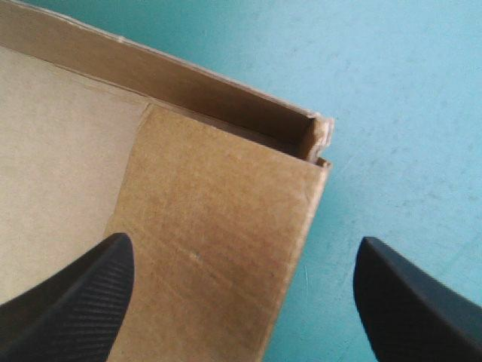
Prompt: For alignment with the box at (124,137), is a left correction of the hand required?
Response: yep

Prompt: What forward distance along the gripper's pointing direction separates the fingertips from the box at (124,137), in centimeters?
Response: 11.8cm

